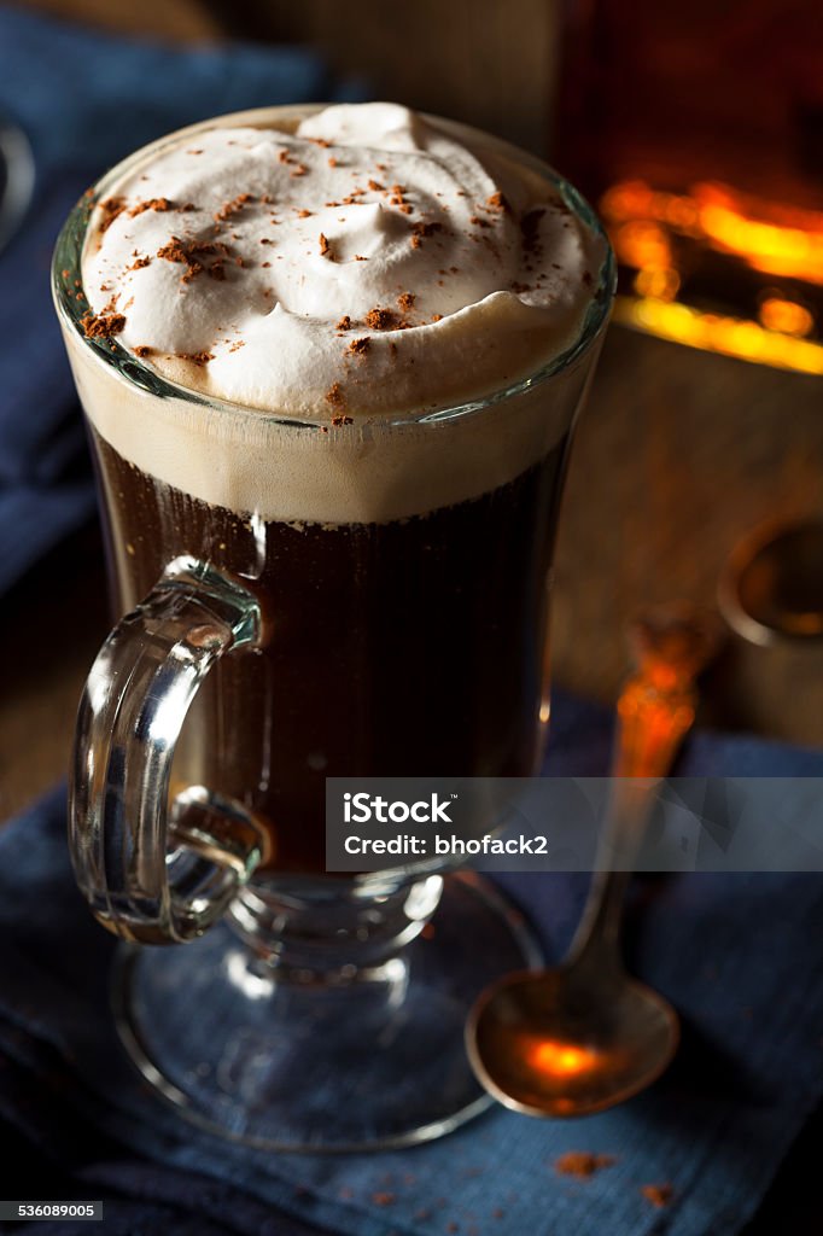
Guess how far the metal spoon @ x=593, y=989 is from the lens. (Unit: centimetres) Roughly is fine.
40 cm
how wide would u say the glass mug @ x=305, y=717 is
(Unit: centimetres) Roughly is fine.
7 cm
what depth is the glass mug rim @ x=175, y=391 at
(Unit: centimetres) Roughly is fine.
31 cm
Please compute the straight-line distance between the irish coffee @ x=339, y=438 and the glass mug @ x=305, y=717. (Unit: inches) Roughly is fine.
2 in
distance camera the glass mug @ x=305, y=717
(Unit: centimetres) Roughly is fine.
35 cm
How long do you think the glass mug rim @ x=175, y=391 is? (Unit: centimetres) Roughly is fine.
7 cm
